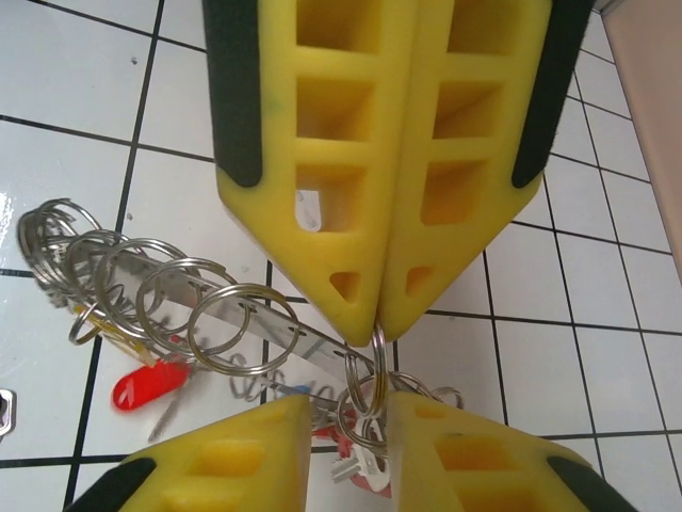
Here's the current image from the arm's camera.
Checking: how far is point <550, 21> from my camera right now? In metres, please. Round it. Leave out the unit.
0.06
Which is the more faraway one, the red key at pixel <147, 386> or point <500, 44>?
red key at pixel <147, 386>
How far from the camera would you say point <589, 350> is? In metres, please. Round it. Leave out the unit.
0.40
What depth does the camera see point <175, 38> at? In metres, please. Round it. Leave out the unit.
0.33
Which is nearest the camera out of point <23, 364> and point <504, 465>?
point <504, 465>
does point <633, 347> sit further than 0.2 m away from the lens
yes
Give an estimate of the distance between the red key at pixel <147, 386> and point <633, 347>. In metres, please. Round it. Leave out the unit.
0.45
